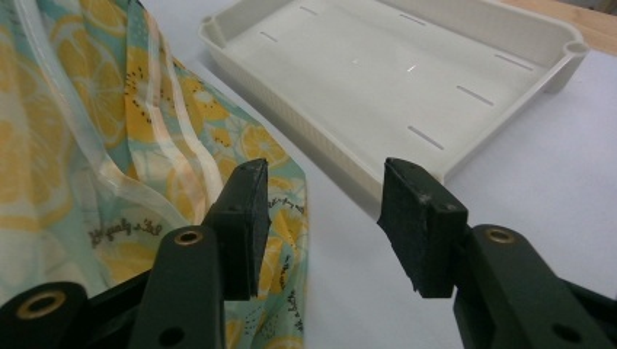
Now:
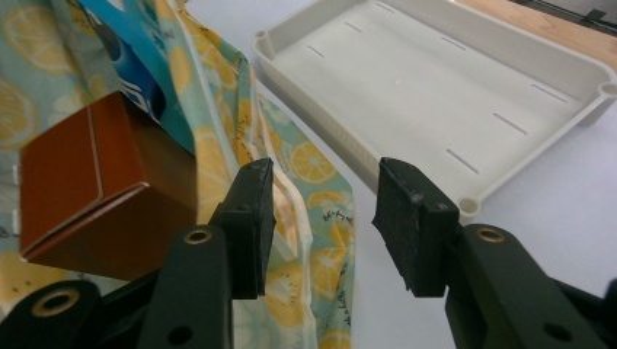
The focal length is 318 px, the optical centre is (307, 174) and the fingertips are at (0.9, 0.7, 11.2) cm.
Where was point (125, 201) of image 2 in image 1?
out of view
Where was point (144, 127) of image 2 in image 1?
out of view
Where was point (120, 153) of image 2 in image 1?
out of view
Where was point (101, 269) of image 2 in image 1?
out of view
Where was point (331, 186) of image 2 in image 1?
[280, 173]
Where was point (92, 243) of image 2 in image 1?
out of view
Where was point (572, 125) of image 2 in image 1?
[535, 91]
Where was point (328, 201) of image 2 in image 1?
[275, 188]
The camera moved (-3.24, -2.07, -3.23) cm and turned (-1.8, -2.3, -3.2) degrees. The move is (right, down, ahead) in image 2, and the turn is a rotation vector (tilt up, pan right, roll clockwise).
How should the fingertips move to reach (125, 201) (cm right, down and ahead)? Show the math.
Match in image 1: out of view, so can't triangulate
Estimated depth: about 10.8 cm
Right of the camera = (x - centre x) * depth / focal length = (125 - 307) * 10.8 / 318 = -6.2 cm
Down from the camera = (y - centre y) * depth / focal length = (201 - 174) * 10.8 / 318 = 0.9 cm
From the fingertips = (right, down, depth) - fingertips = (-6.2, 0.9, 10.8) - (0.9, 0.7, 11.2) = (-7.1, 0.2, -0.4) cm
Between the fingers? no
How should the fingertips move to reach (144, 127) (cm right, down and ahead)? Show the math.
Match in image 1: out of view, so can't triangulate
Estimated depth: about 13.3 cm
Right of the camera = (x - centre x) * depth / focal length = (144 - 307) * 13.3 / 318 = -6.8 cm
Down from the camera = (y - centre y) * depth / focal length = (127 - 174) * 13.3 / 318 = -2.0 cm
From the fingertips = (right, down, depth) - fingertips = (-6.8, -2.0, 13.3) - (0.9, 0.7, 11.2) = (-7.7, -2.7, 2.1) cm
Between the fingers? no
